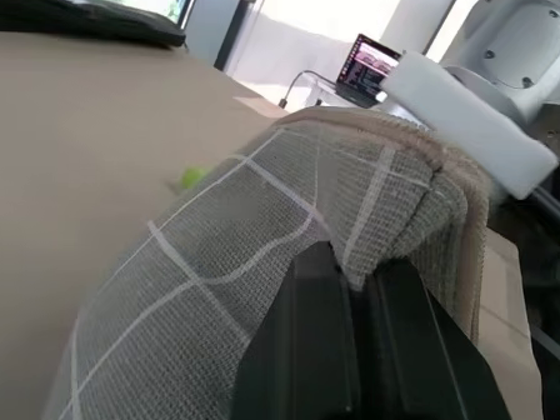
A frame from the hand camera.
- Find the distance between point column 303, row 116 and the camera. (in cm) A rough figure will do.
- It's 14 centimetres away.
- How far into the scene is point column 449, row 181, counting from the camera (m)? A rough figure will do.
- I'd estimate 0.09 metres.
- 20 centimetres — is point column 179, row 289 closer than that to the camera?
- Yes
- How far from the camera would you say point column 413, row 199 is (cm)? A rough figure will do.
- Around 9 centimetres.
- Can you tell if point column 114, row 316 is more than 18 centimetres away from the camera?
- No
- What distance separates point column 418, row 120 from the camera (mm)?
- That's 152 millimetres.
